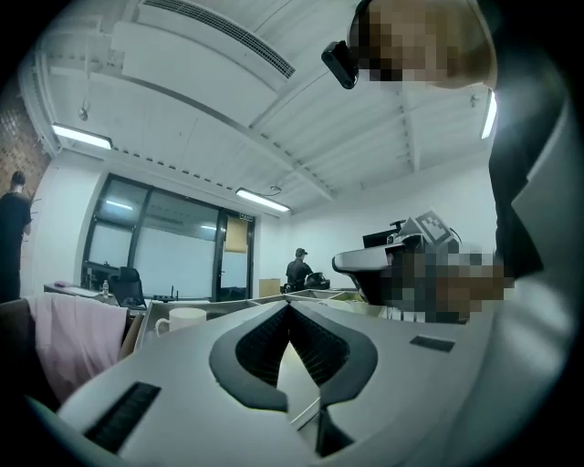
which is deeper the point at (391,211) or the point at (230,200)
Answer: point at (230,200)
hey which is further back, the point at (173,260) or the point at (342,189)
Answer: point at (342,189)
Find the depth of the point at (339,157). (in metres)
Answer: 2.10
